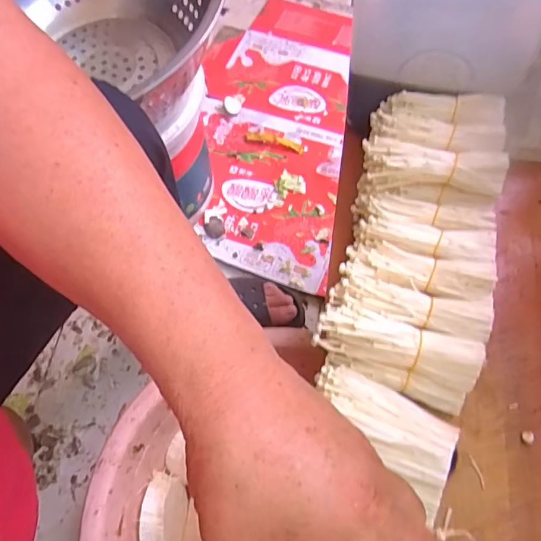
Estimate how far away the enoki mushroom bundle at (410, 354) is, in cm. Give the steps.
Edges: (314, 335), (475, 383)
Physical size ≈ 13.9 cm
Apparent size = sqrt((475 - 314)^2 + (383 - 335)^2) = 168 px
Focal length ≈ 450 px
Distance from the camera = focal length * physical size / apparent size = 450 * 13.9 / 168 = 37.2 cm
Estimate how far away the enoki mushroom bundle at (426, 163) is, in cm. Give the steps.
Edges: (363, 162), (504, 179)
Physical size ≈ 12.7 cm
Apparent size = sqrt((504 - 363)^2 + (179 - 162)^2) = 142 px
Distance from the camera = focal length * physical size / apparent size = 450 * 12.7 / 142 = 40.2 cm
